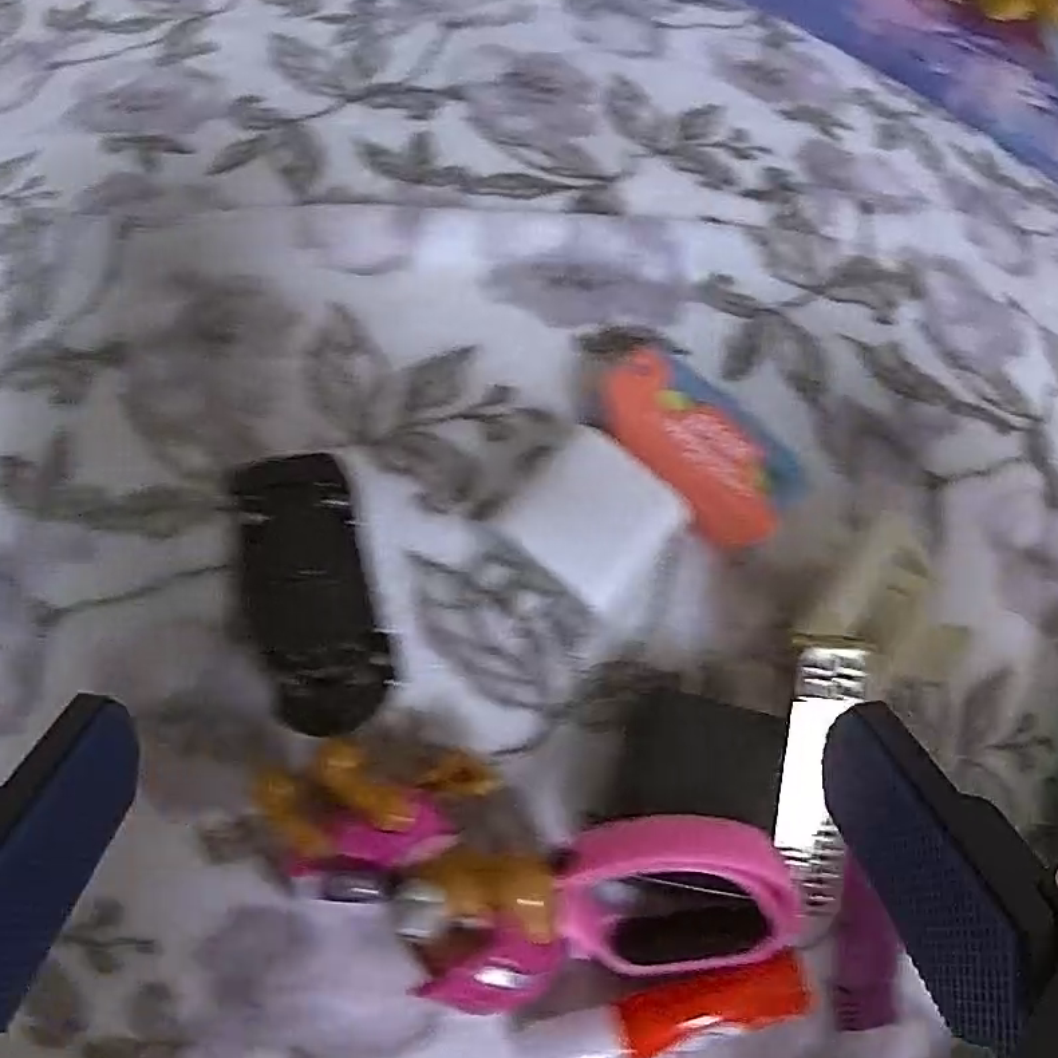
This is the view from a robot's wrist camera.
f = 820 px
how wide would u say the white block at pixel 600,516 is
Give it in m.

The white block at pixel 600,516: about 0.043 m.

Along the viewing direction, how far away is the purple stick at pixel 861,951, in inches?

Estimated at 7.3 in.

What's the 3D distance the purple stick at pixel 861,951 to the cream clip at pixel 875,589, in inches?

About 4.2 in.

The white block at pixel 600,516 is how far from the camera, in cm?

Around 22.0 cm.

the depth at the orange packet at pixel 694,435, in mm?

That's 240 mm.

